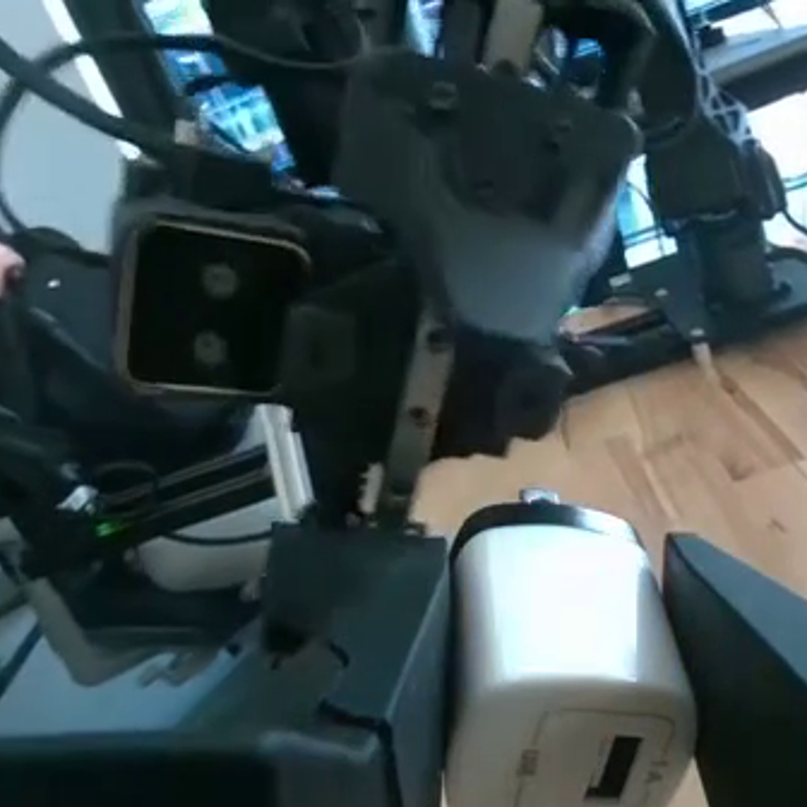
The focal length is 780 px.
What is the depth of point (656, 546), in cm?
43.3
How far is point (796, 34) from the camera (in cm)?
95.2
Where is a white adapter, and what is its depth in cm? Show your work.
Pixel: (575, 707)
Opposite edges: (458, 666), (684, 673)
Span in pixels = √((684 - 458)² + (673 - 666)²) = 226 px
Actual span ≈ 2.6 cm
Depth = focal length · actual span / span in pixels = 780 · 2.6 / 226 = 9.0 cm
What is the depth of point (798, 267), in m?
0.627
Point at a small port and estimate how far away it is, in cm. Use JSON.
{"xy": [608, 788], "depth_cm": 9.1}
